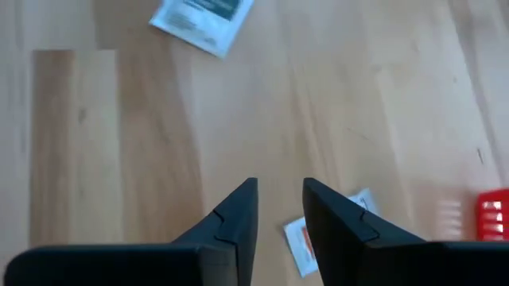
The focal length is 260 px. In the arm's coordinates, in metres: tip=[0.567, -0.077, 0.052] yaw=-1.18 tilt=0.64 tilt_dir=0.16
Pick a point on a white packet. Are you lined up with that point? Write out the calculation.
White packet: at (203, 21)
Spot straight below the gripper: (260, 195)
Gap right in the image: about -0.040 m
Gap up in the image: about 0.115 m
Image right, in the arm's axes = (cos(yaw), sin(yaw)) = (cos(-1.18), sin(-1.18)) = (0.381, -0.925)
Image up, in the arm's axes = (-sin(yaw), cos(yaw)) = (0.925, 0.381)
Move = gap right * image right + gap up * image up = -0.040 * (0.381, -0.925) + 0.115 * (0.925, 0.381) = (0.091, 0.081) m
Target = tip + move = (0.567, -0.077) + (0.091, 0.081) = (0.658, 0.004) m
Length of the move = sqrt(0.091^2 + 0.081^2) = 0.122 m
Lined up (within 0.02 m)? 0.122 >= 0.02, so no
